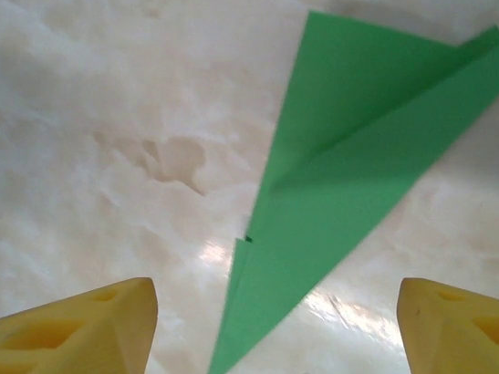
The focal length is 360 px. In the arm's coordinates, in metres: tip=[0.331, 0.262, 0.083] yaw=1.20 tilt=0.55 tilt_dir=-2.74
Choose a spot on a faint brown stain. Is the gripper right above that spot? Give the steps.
Faint brown stain: at (171, 157)
Spot straight below the gripper: (332, 238)
Gap right in the image: about -0.089 m
Gap up in the image: about 0.031 m
Image right, in the arm's axes = (cos(yaw), sin(yaw)) = (cos(1.20), sin(1.20)) = (0.362, 0.932)
Image up, in the arm's axes = (-sin(yaw), cos(yaw)) = (-0.932, 0.362)
Move = gap right * image right + gap up * image up = -0.089 * (0.362, 0.932) + 0.031 * (-0.932, 0.362) = (-0.061, -0.072) m
Target = tip + move = (0.331, 0.262) + (-0.061, -0.072) = (0.270, 0.190) m
Distance to move = sqrt((-0.061)^2 + (-0.072)^2) = 0.094 m
Lined up (within 0.02 m)? 0.094 >= 0.02, so no
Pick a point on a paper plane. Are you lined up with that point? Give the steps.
Paper plane: at (349, 184)
Spot straight below the gripper: (332, 238)
Gap right in the image: about 0.008 m
Gap up in the image: about 0.024 m
Image right, in the arm's axes = (cos(yaw), sin(yaw)) = (cos(1.20), sin(1.20)) = (0.362, 0.932)
Image up, in the arm's axes = (-sin(yaw), cos(yaw)) = (-0.932, 0.362)
Move = gap right * image right + gap up * image up = 0.008 * (0.362, 0.932) + 0.024 * (-0.932, 0.362) = (-0.019, 0.016) m
Target = tip + move = (0.331, 0.262) + (-0.019, 0.016) = (0.312, 0.278) m
Distance to move = sqrt((-0.019)^2 + 0.016^2) = 0.025 m
Lined up (within 0.02 m)? 0.025 >= 0.02, so no
